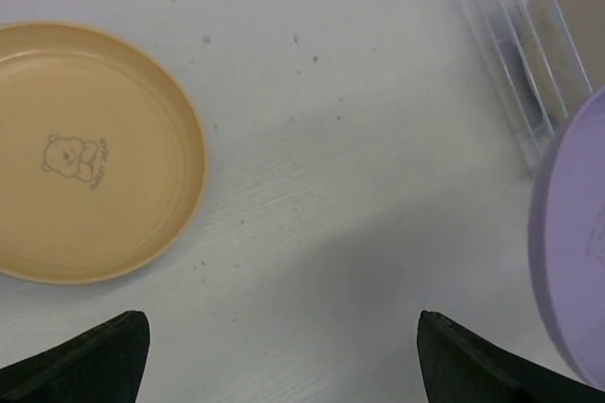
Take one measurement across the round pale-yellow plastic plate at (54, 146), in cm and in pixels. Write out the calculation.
Physical size ≈ 19.0 cm
Edges: (55, 23), (55, 281)
Apparent size = 281 − 23 = 258 px
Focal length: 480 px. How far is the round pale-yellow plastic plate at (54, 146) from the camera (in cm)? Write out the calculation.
Depth = focal length × physical size ÷ apparent size = 480 × 19.0 ÷ 258 = 35.3 cm
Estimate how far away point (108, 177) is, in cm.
37.1
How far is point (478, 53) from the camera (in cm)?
54.4
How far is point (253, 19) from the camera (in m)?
0.46
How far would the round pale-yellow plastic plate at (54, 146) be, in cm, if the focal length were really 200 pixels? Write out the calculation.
Depth = focal length × physical size ÷ apparent size = 200 × 19.0 ÷ 258 = 14.7 cm
